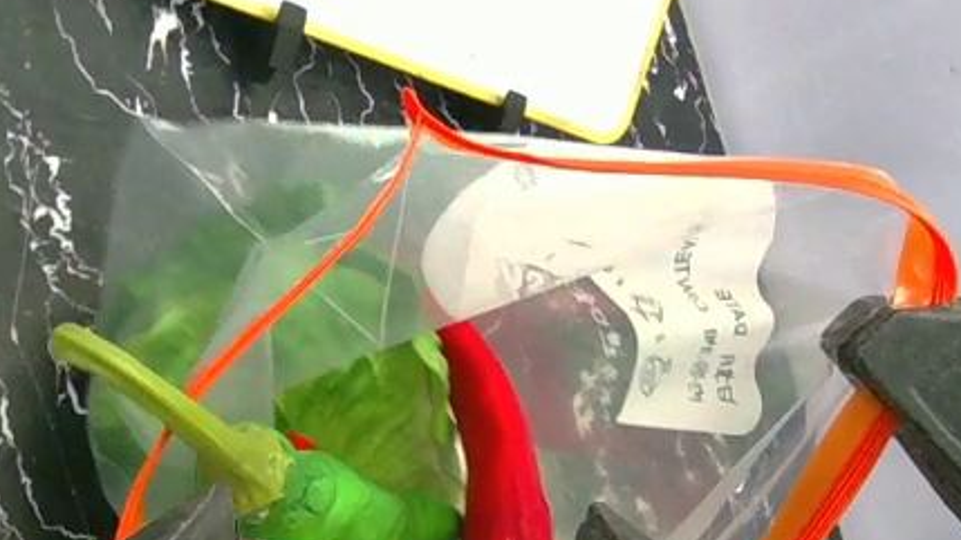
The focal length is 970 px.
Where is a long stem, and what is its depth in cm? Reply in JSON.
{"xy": [252, 469], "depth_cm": 21.3}
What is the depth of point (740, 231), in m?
0.185
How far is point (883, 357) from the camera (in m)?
0.173
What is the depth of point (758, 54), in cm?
75.8
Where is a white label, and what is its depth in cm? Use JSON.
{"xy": [648, 305], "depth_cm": 20.1}
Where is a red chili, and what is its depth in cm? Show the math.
Position in the image: (505, 532)
Endpoints: (466, 512), (549, 509)
Span in the image = sqrt((549 - 466)^2 + (512 - 509)^2) = 83 px
Actual span: about 2.1 cm
Depth = focal length * actual span / span in the image = 970 * 2.1 / 83 = 24.5 cm
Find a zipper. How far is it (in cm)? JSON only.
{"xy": [829, 473], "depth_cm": 18.8}
